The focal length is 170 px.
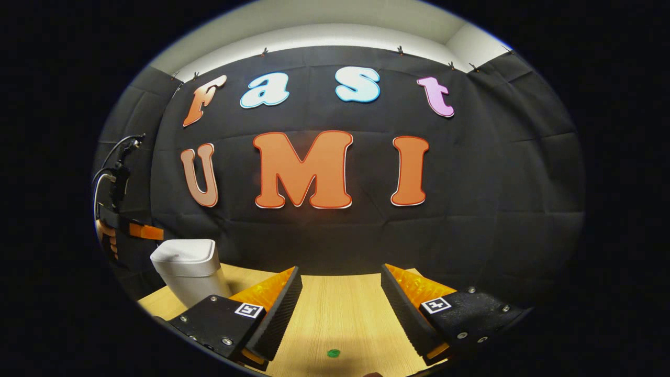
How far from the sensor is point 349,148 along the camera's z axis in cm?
57.8

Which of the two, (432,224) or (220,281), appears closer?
(220,281)

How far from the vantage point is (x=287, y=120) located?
0.55m

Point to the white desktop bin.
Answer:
[190,268]

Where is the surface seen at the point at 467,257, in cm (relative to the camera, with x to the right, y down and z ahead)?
(70.8, 39.1, 63.7)

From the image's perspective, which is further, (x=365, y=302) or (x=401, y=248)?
(x=401, y=248)

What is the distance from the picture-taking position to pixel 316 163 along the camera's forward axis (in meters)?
0.57

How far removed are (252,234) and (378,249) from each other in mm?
516

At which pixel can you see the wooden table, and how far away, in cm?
(335, 319), 37.7 cm

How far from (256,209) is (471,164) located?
997mm

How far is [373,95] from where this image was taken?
1.898 feet

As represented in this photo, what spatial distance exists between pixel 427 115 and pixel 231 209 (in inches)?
37.53

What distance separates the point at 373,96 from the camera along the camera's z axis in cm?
57.9

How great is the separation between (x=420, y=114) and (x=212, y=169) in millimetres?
914

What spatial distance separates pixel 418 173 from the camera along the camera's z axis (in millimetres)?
606

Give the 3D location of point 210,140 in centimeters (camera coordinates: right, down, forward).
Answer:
(-52.7, -25.1, 52.6)

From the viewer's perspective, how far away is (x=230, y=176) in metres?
0.56

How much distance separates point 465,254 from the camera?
2.089ft

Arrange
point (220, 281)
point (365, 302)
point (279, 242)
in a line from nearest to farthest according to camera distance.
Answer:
point (220, 281), point (365, 302), point (279, 242)
